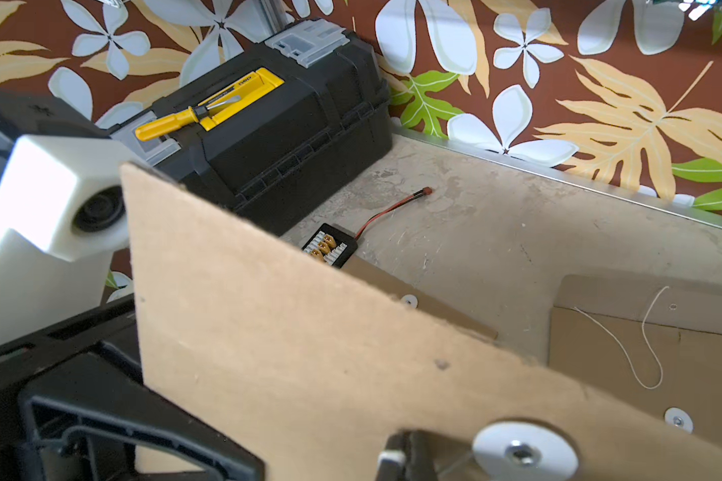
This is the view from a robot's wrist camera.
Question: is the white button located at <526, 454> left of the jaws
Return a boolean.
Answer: false

